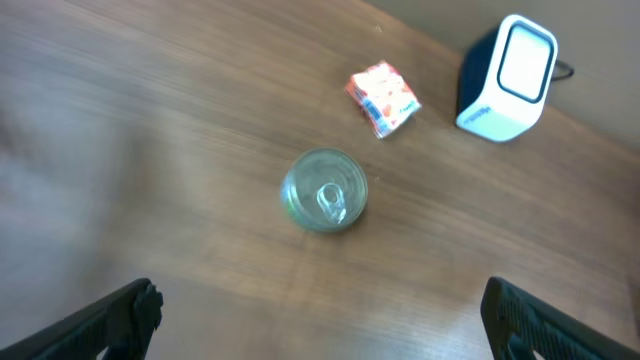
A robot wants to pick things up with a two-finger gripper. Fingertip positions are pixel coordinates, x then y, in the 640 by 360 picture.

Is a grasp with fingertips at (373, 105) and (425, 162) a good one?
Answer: No

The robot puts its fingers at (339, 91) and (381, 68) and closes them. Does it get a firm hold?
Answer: Yes

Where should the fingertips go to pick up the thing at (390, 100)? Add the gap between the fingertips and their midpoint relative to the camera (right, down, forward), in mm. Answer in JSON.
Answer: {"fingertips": [[349, 72], [403, 128]], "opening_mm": 89, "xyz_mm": [64, -92, 372]}

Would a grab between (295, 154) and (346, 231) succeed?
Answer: Yes

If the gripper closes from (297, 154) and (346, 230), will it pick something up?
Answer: Yes

